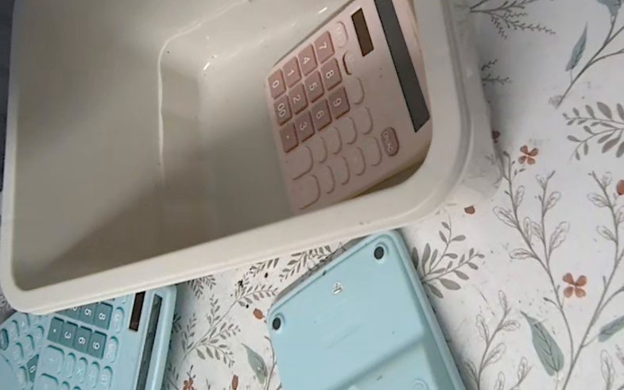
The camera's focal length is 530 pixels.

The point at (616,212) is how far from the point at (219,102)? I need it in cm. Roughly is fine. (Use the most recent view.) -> 32
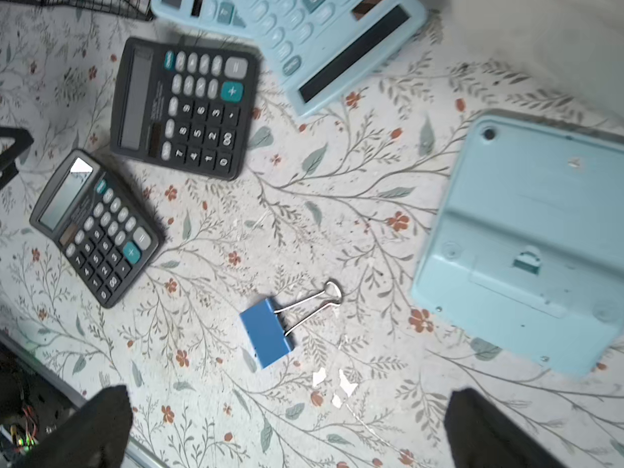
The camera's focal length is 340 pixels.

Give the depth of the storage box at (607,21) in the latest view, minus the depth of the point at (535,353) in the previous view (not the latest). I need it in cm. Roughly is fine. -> -18
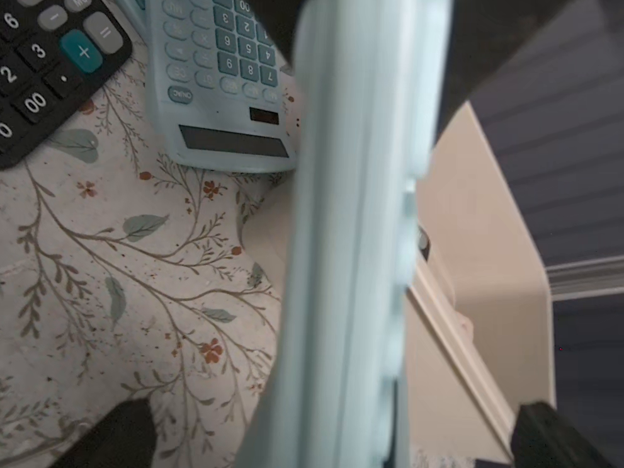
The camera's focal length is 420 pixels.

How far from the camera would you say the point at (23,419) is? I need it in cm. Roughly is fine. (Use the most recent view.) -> 22
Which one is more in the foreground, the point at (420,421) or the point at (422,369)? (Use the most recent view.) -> point at (422,369)
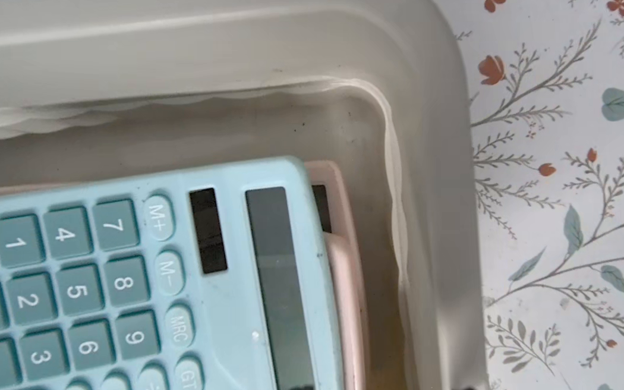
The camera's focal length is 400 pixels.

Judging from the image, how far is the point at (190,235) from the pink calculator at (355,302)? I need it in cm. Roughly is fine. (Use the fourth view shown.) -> 7
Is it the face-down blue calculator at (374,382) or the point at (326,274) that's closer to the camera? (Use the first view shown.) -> face-down blue calculator at (374,382)
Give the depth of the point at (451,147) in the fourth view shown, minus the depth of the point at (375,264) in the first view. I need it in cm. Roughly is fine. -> -26
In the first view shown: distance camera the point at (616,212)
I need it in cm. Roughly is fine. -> 28
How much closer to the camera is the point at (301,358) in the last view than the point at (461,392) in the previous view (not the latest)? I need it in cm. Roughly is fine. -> 12
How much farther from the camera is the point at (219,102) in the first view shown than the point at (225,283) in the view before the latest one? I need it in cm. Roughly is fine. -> 15
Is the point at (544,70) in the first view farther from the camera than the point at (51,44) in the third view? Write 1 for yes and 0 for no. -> 1
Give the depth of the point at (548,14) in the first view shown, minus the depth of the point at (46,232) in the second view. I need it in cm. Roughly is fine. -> -8
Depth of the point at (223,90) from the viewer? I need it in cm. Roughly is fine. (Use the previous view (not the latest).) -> 31
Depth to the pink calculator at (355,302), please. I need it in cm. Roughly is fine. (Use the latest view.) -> 17
